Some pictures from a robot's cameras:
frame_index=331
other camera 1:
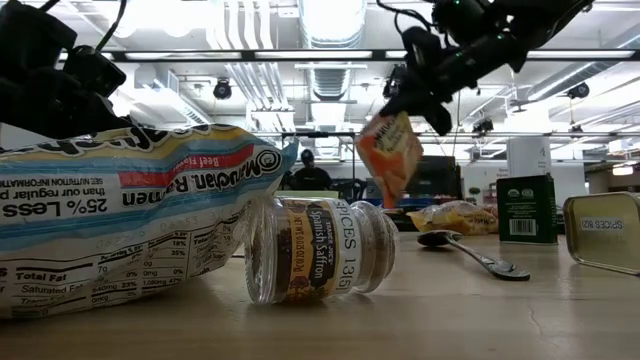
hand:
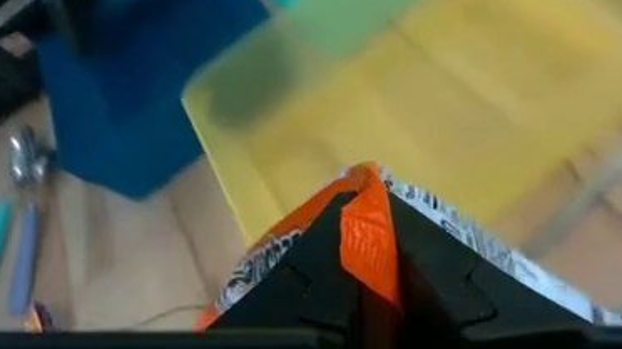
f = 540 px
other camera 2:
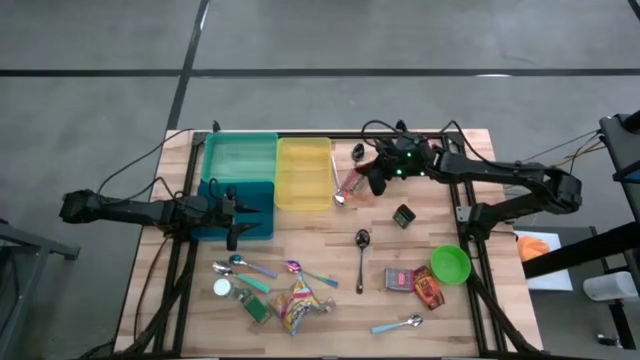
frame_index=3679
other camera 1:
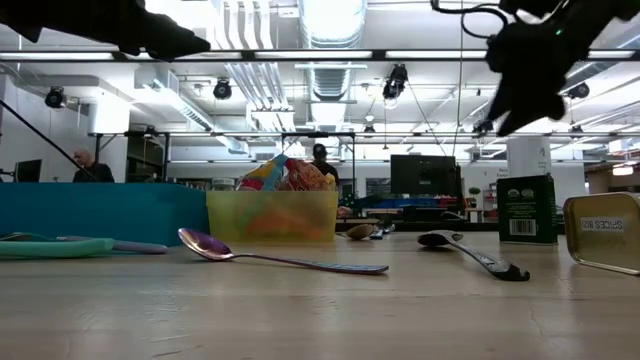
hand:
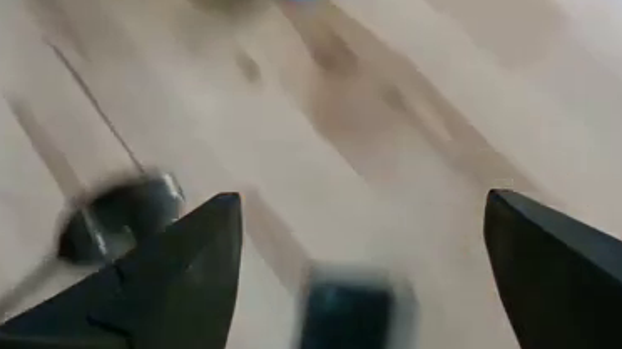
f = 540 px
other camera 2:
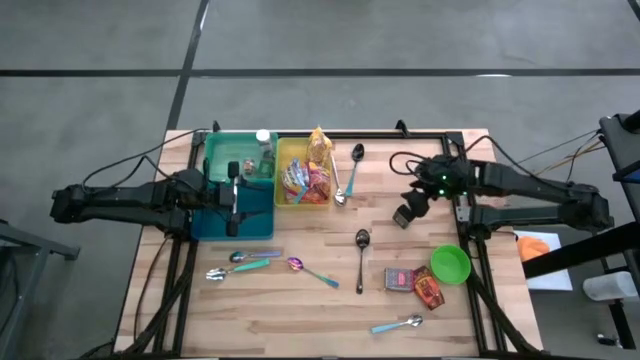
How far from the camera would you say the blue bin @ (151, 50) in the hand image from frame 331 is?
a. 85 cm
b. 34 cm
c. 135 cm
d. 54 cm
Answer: d.
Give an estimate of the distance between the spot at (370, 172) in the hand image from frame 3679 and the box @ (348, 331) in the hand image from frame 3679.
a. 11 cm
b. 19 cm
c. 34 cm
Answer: a.
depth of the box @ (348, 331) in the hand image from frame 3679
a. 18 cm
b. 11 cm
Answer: a.
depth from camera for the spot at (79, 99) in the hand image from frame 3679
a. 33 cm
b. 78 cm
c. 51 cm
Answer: a.
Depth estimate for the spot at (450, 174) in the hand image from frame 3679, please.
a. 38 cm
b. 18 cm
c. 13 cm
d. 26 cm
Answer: d.
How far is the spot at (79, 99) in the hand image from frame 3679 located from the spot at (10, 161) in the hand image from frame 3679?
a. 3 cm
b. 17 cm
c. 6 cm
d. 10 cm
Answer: c.
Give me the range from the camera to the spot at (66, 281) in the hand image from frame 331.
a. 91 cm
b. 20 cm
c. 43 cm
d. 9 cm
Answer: c.
